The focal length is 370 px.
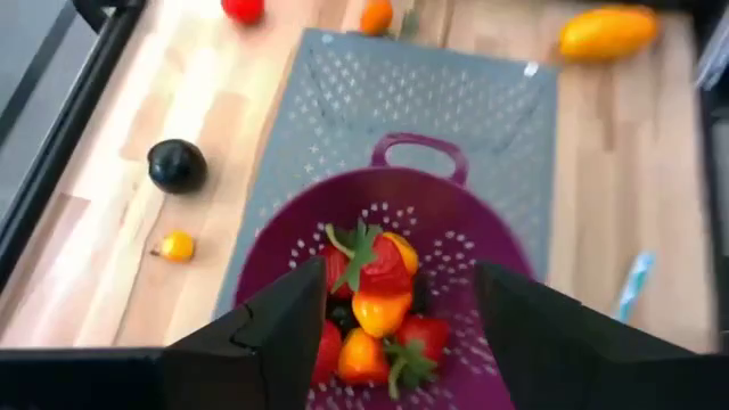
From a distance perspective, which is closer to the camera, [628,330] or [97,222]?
[628,330]

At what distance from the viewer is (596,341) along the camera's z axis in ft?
0.199

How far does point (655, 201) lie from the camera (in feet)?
1.339

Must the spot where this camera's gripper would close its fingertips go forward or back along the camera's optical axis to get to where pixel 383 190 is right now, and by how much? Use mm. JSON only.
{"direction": "forward", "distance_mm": 104}

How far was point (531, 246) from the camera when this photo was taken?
260 mm

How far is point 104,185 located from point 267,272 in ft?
1.122

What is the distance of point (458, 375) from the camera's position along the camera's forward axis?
0.197 metres

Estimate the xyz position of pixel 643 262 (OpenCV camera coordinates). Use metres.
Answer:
(0.286, 0.056, 0.380)

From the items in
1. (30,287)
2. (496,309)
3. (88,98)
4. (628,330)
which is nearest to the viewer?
(628,330)

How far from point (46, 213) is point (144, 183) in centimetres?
10.9

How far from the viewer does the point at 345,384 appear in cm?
19.9

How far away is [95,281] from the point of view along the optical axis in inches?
15.17

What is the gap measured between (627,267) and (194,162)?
473mm

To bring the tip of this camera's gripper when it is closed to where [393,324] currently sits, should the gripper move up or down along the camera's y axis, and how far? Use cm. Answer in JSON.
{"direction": "down", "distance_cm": 4.4}

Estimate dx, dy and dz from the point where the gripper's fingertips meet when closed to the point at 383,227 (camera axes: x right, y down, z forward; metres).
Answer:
(-0.001, -0.008, 0.118)

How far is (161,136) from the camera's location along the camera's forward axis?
44.0cm

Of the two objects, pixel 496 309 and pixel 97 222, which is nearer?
pixel 496 309

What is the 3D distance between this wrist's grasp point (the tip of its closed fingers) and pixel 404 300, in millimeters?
102

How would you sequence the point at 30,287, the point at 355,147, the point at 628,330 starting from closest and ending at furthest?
the point at 628,330 < the point at 355,147 < the point at 30,287

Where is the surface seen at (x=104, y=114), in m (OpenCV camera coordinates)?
(-0.324, -0.116, 0.449)

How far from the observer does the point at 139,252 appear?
1.299 ft

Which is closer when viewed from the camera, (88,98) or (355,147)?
(355,147)

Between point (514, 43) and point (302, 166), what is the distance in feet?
1.190

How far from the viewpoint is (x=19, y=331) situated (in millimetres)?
369

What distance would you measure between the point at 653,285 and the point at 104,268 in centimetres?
58.0

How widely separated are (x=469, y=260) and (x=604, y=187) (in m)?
0.291

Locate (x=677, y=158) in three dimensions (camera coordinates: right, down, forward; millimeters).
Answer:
(358, -58, 422)
